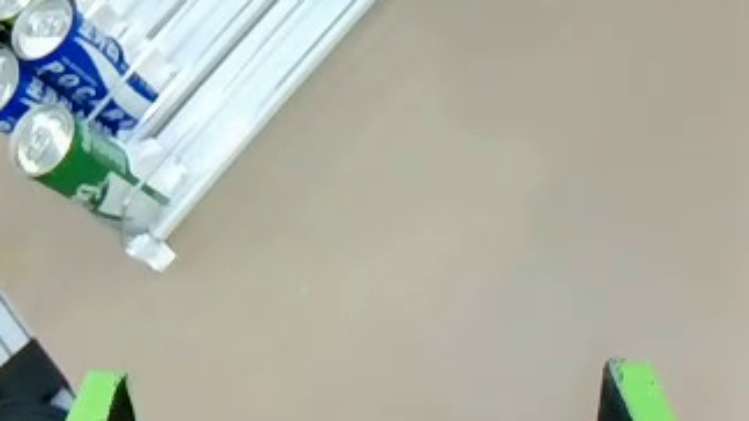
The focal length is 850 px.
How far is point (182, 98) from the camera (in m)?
0.673
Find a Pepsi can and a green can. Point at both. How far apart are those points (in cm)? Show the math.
Pepsi can: pixel (73, 56), depth ≈ 57.3 cm
Green can: pixel (56, 150), depth ≈ 51.8 cm
Difference across the image ≈ 6.5 cm
Depth difference = 57.3 - 51.8 = 5.5 cm
Distance = √(difference across the image² + depth difference²) = √(6.5² + 5.5²) = 8.5 cm
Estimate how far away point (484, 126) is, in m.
0.599
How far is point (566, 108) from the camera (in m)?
0.587
